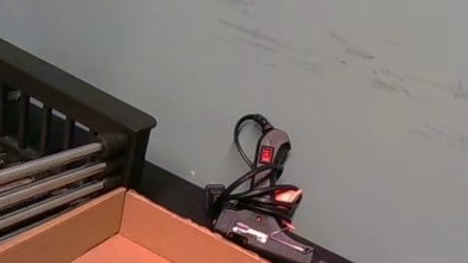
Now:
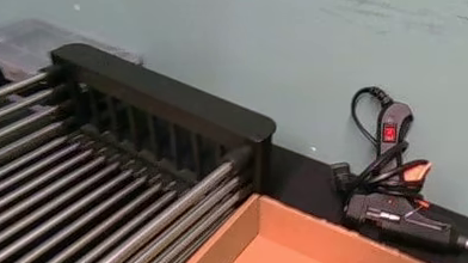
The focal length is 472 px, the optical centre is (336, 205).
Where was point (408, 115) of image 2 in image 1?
[286, 142]
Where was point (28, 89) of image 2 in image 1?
out of view
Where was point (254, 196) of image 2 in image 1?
[121, 189]
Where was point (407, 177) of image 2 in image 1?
[278, 198]
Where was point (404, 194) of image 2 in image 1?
[273, 212]
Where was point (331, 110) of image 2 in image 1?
[215, 134]
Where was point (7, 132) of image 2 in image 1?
out of view
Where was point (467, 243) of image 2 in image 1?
out of view
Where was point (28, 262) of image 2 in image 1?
out of view
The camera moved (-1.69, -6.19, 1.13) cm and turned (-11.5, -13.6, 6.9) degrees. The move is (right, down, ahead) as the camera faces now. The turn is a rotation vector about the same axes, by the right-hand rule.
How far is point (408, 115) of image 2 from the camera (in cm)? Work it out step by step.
Match in image 1: (286, 142)
Lens distortion: small
With the camera's turn undone = (286, 142) rotated by (11.5, 13.6, -6.9) degrees = (385, 41)
Disparity in y = 41 - 115 = -74 px
Pixels from centre = 41 - 205 = -164 px
Depth = (focal length * move down - pixels from centre * move ahead) / disparity = (472 * (-6.19) - (-164) * 1.13) / (-74) = (-2921.68 - (-185.32)) / (-74) = -2736.36 / (-74) = 37.0 cm
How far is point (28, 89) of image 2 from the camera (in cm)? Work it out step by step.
Match in image 1: out of view, so can't triangulate
Depth by eye ≈ 37.5 cm
